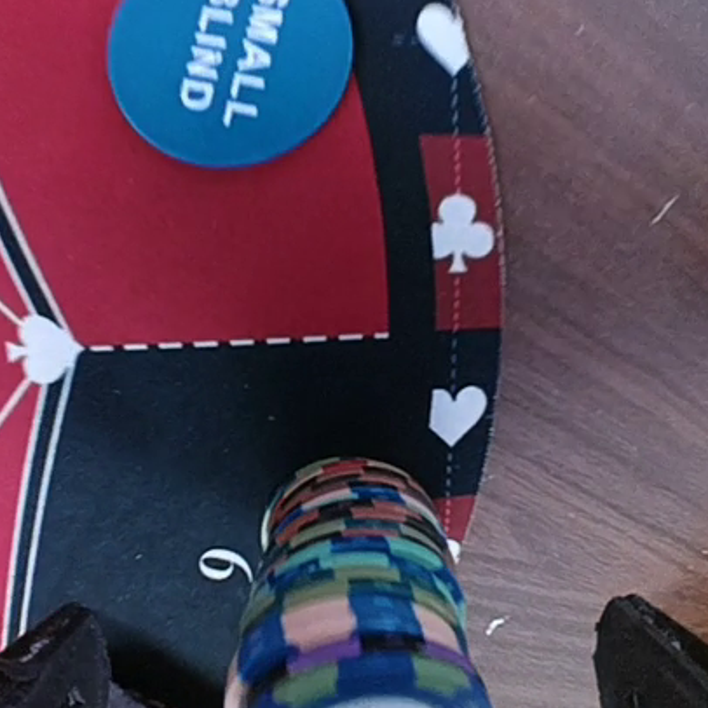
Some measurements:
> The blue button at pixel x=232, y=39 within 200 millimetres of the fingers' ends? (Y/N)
Y
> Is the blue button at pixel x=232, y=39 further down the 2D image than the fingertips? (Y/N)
N
